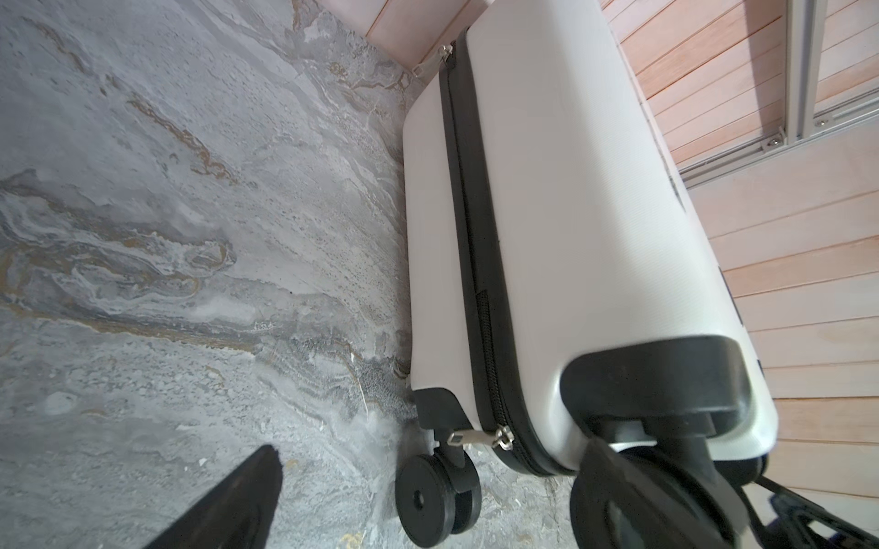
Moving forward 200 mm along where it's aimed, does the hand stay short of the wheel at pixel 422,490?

no

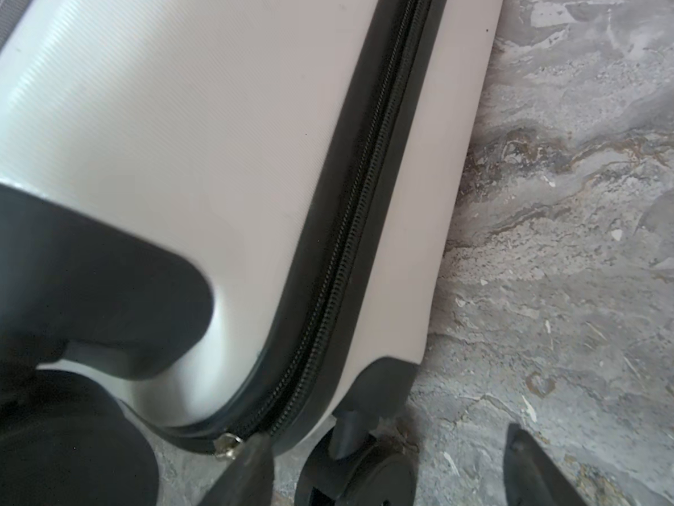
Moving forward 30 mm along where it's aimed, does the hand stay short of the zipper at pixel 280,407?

yes

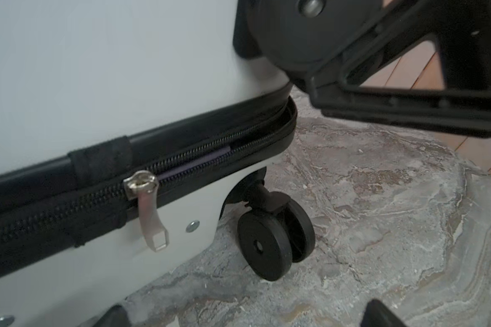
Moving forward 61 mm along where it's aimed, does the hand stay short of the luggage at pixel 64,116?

no

